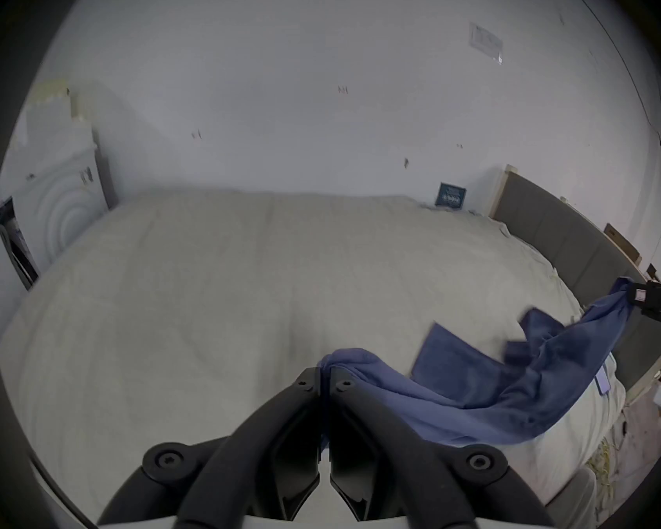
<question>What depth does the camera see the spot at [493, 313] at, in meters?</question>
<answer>0.459</answer>
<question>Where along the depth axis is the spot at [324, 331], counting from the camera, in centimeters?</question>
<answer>38.8</answer>
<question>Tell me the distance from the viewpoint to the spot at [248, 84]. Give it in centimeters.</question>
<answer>68.9</answer>
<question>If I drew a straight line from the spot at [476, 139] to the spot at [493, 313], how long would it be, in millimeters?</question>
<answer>939</answer>
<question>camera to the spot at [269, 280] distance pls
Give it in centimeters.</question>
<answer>47.5</answer>
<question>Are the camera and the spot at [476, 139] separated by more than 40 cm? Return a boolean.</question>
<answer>true</answer>
